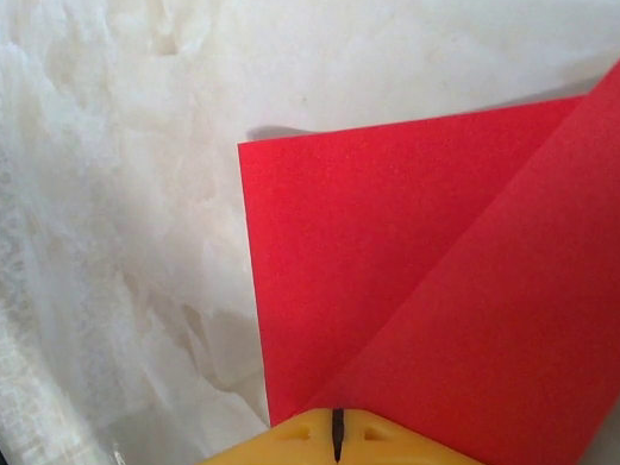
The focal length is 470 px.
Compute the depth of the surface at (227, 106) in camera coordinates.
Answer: 10.3 centimeters
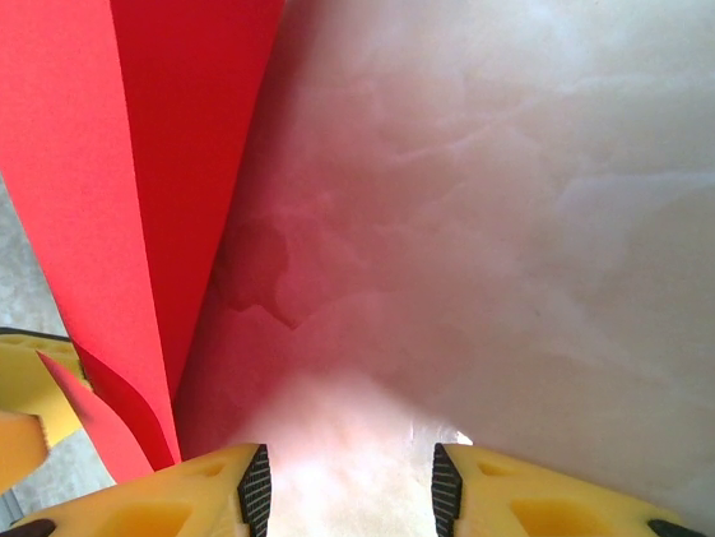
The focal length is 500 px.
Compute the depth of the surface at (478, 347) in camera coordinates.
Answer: 9.1 centimeters
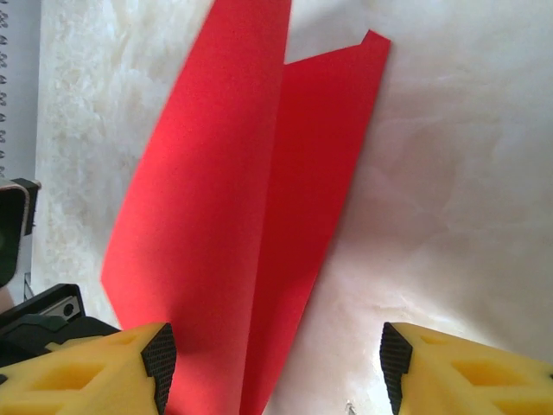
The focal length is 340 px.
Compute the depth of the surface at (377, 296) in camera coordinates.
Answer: 12.3 centimeters
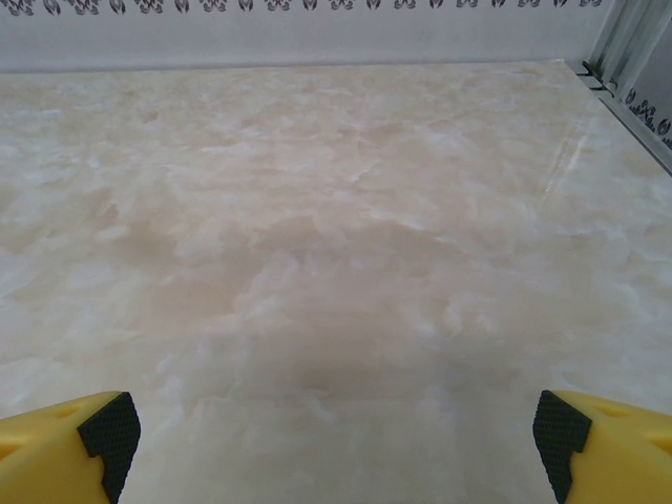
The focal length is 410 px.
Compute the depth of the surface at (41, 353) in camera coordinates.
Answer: 19.0 centimeters
